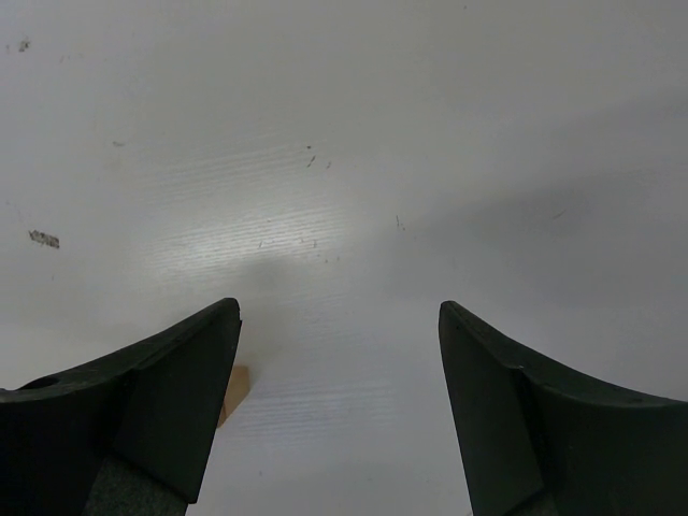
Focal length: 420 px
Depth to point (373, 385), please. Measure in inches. approx. 14.1 in
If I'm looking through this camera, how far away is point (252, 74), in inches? approx. 13.4 in
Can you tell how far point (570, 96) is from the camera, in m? approx. 0.312 m
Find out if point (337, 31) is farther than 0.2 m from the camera yes
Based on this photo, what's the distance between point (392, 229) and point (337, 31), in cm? approx. 16.1 cm
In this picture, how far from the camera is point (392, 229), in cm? approx. 34.1 cm
